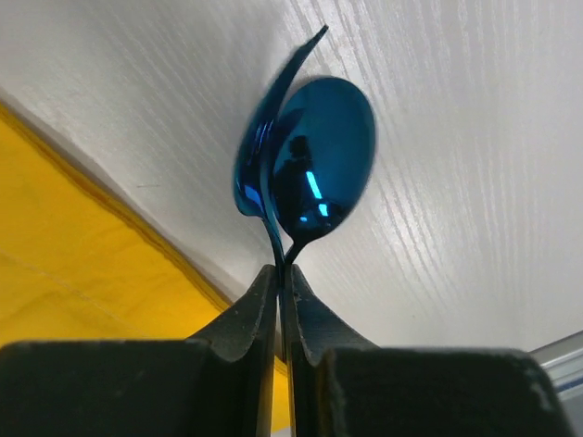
(1) Which one is closer up, the spot at pixel (139, 80) or the spot at pixel (507, 177)? Answer in a sentence.
Solution: When the spot at pixel (139, 80) and the spot at pixel (507, 177) are compared by distance to the camera, the closer is the spot at pixel (139, 80).
(2) how about the spot at pixel (433, 89), is it farther than 5.8 cm from the camera
True or false?
Solution: true
(3) whats closer to the camera the spot at pixel (192, 316) or the spot at pixel (305, 237)
Answer in a sentence.
Solution: Of the spot at pixel (192, 316) and the spot at pixel (305, 237), the one in front from the camera's view is the spot at pixel (305, 237).
(4) Give the depth of the spot at pixel (358, 263) relative to the camera. Answer in a sentence.
Solution: Relative to the camera, the spot at pixel (358, 263) sits at a depth of 17.2 cm.
(5) depth from camera for the spot at pixel (482, 297)
Answer in a sentence.
Solution: The camera sees the spot at pixel (482, 297) at a depth of 21.3 cm.
